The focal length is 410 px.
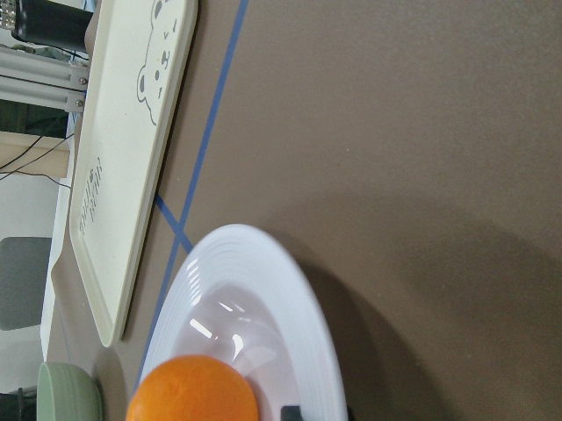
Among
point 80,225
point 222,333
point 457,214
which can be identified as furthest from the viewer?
point 80,225

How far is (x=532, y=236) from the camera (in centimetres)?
12.4

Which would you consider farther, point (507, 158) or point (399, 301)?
point (399, 301)

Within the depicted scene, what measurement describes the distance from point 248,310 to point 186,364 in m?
0.039

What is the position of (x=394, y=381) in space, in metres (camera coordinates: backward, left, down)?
(-0.162, -0.045, 0.069)

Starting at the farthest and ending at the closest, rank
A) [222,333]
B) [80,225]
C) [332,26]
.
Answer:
[80,225] → [222,333] → [332,26]

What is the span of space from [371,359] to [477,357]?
47 mm

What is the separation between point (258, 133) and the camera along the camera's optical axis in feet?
0.796

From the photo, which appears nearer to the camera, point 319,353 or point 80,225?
point 319,353

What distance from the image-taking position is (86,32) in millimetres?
570

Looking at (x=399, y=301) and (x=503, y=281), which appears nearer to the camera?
(x=503, y=281)

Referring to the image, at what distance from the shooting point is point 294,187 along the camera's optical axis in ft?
0.704

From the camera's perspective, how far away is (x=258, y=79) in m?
0.244

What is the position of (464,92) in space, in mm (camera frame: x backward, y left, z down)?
(-143, -65, -41)

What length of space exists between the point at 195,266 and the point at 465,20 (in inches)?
6.74

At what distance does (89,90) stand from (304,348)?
518 mm

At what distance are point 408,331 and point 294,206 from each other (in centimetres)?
8.6

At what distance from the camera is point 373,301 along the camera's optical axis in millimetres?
172

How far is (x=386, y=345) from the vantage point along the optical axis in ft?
0.543

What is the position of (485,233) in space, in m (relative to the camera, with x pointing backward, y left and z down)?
(-0.136, -0.068, 0.008)

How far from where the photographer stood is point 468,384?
0.454 feet

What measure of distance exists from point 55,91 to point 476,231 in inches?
23.51

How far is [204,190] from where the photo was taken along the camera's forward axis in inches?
11.64
